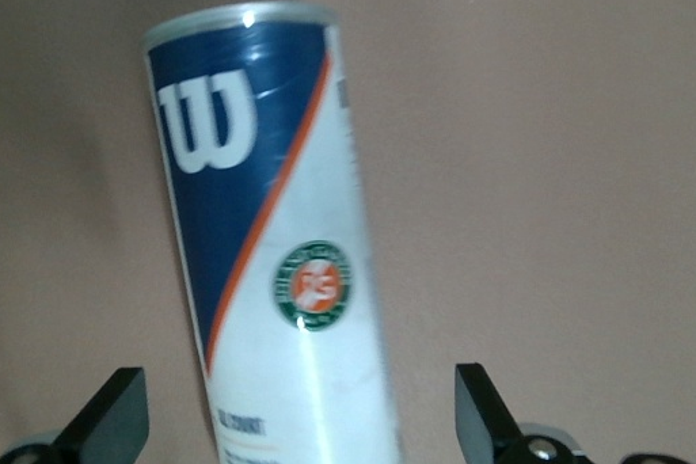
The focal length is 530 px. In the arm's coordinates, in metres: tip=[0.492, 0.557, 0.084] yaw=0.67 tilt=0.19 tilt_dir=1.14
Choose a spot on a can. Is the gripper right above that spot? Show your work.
Can: at (250, 102)
Spot straight below the gripper: (300, 368)
Gap right in the picture ≈ -0.015 m
Gap up in the picture ≈ 0.086 m
Picture right, in the arm's axes = (cos(yaw), sin(yaw)) = (cos(0.67), sin(0.67)) = (0.784, 0.621)
Picture up, in the arm's axes = (-sin(yaw), cos(yaw)) = (-0.621, 0.784)
Move = gap right × picture right + gap up × picture up = -0.015 × (0.784, 0.621) + 0.086 × (-0.621, 0.784) = (-0.065, 0.058) m
Target = tip + move = (0.492, 0.557) + (-0.065, 0.058) = (0.427, 0.615) m
Length of the move = √((-0.065)² + 0.058²) = 0.087 m
Lined up (within 0.02 m)? 0.087 ≥ 0.02, so no
